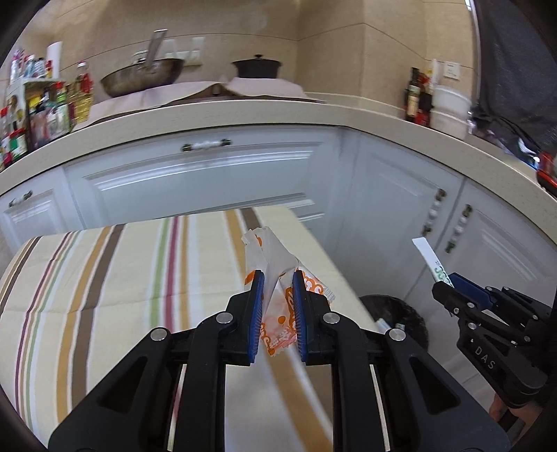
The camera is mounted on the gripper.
**What's the distance to the point at (164, 200) from the camera position?**
About 49.3 centimetres

**What depth would a depth sensor at the camera report for the wok @ (143, 77)?**
About 42.4 centimetres

**Which has the lower depth value, the point at (444, 288) or the striped tablecloth @ (104, 278)?**
The point at (444, 288)

**The point at (224, 198) vs the beige counter @ (243, 111): is the first one farther from the camera?**
Yes

**In this image, is the point at (441, 95) over 26 centimetres away from the camera?**
Yes

**Could you figure out which of the point at (240, 332) and the crumpled orange-and-white snack wrapper @ (275, 264) is farther away?**
The crumpled orange-and-white snack wrapper @ (275, 264)

**the depth at the black pot @ (257, 66)?**
About 60.8 centimetres

**I'm trying to tell which is farther from the camera, the point at (259, 395) or the point at (368, 345).**
The point at (259, 395)

